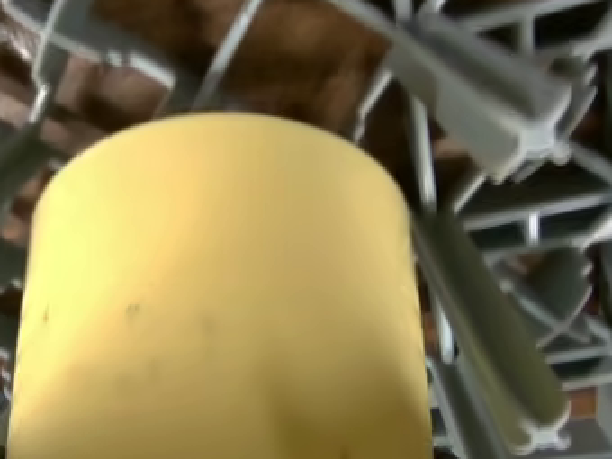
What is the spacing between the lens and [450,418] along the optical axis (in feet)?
0.589

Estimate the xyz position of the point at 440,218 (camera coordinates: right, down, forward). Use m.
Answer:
(0.034, -0.003, 0.157)

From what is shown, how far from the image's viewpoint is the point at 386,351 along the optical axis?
8.1cm

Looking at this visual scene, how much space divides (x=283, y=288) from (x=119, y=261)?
22 millimetres

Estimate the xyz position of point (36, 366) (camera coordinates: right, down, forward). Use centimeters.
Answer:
(-3.7, 1.9, 7.6)

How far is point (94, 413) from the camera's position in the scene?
68 mm

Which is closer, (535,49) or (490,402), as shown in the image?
(490,402)

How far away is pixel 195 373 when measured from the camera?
6.8 centimetres

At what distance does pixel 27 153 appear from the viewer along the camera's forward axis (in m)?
0.144

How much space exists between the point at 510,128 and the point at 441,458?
0.048m

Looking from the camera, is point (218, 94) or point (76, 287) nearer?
point (76, 287)

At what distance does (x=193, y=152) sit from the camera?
0.081 metres

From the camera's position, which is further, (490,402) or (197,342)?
(490,402)

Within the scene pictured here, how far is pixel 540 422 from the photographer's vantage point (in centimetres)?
9.7

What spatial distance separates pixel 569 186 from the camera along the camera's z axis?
16.3cm

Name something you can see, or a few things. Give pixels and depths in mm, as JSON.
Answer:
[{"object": "cup", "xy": [224, 337], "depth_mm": 70}]

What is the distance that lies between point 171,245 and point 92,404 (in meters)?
0.022
